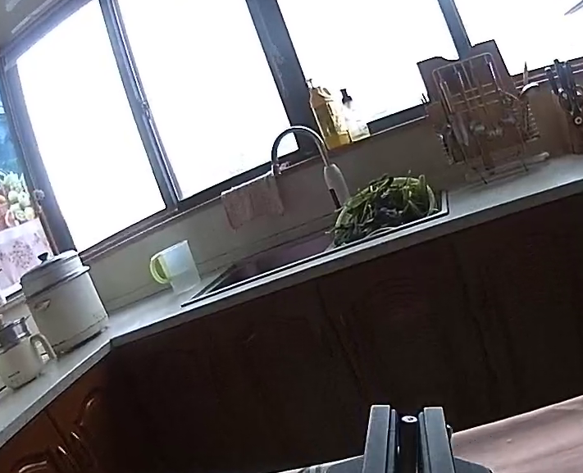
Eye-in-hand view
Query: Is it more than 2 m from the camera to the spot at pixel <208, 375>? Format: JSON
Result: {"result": false}
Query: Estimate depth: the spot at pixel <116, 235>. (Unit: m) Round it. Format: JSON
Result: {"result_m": 2.3}
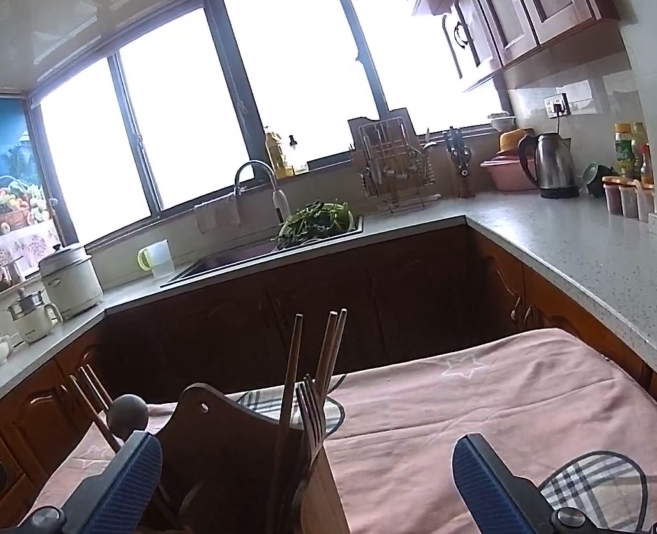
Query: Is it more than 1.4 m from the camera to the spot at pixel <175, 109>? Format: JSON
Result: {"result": true}
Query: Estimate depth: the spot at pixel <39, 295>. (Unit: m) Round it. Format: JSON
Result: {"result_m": 1.3}
